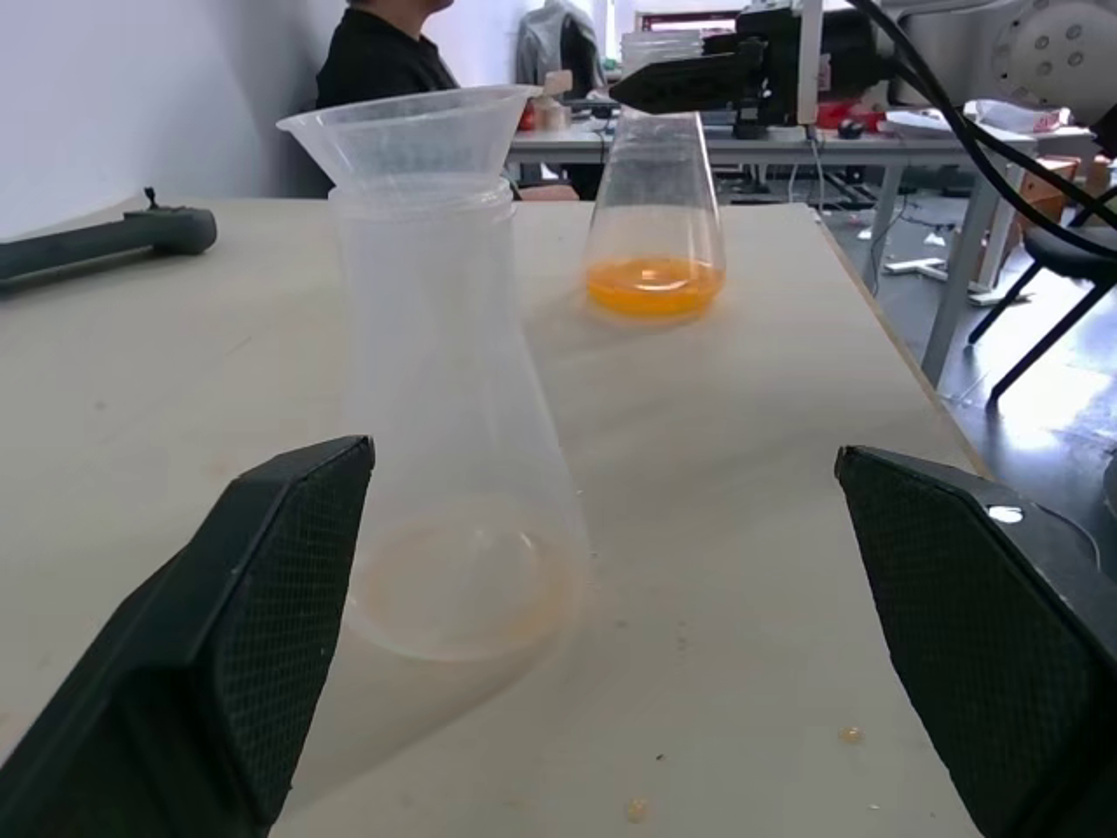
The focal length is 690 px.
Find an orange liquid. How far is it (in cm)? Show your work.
Location: (657, 287)
Endpoints: (587, 287), (721, 287)
Apparent size = 721 - 587 = 134 px
True size ~ 8.5 cm
Distance from the camera = focal length * true size / apparent size = 690 * 8.5 / 134 = 43.8 cm
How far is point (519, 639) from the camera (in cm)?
20.2
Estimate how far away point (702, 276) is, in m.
0.42
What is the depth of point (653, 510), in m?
0.26
